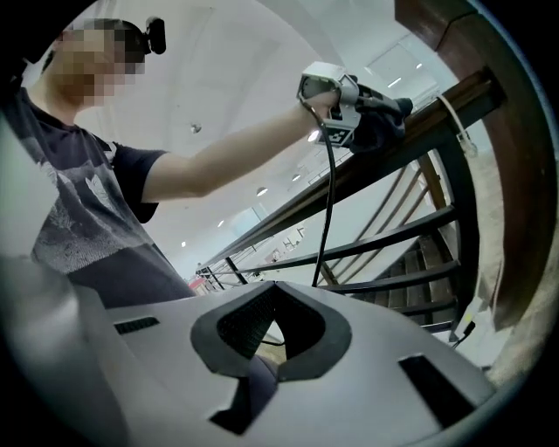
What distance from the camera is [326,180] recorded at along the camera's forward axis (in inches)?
12.51

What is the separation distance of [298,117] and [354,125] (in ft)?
0.33

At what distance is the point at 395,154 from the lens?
0.658 ft

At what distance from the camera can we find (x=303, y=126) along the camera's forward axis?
0.702 ft

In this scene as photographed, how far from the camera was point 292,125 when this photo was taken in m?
0.21

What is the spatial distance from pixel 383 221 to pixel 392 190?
0.43 metres

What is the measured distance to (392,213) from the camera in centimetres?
136.4

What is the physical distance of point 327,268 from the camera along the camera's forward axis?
2.39m

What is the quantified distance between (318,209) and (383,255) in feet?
6.43

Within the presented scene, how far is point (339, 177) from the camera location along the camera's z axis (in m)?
0.30

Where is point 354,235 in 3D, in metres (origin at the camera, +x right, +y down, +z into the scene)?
(1.155, 0.239, 1.848)

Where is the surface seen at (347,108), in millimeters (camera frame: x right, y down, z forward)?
(116, -188, 169)

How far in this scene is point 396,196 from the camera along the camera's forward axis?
127.6 cm

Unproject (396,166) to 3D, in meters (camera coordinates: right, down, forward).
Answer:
(0.258, -0.117, 0.221)

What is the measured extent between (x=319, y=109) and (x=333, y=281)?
2.78 m

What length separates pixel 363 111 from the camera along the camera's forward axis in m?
0.17
